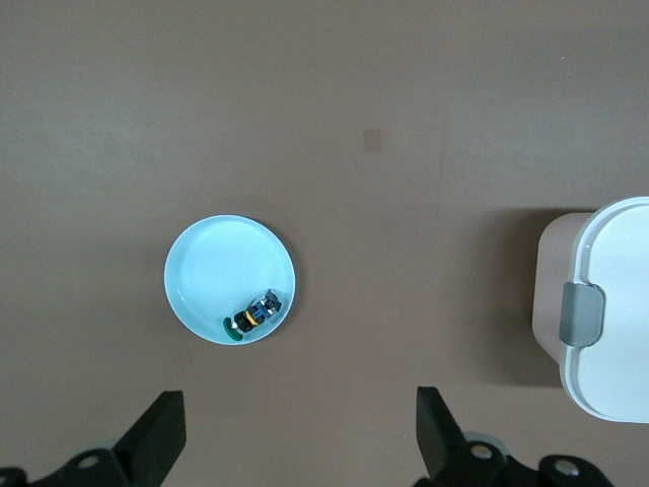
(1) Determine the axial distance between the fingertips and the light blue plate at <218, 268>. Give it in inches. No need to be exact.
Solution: 16in
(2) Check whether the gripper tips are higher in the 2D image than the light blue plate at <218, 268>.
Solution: no
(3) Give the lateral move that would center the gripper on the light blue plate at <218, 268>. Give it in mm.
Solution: left 146mm
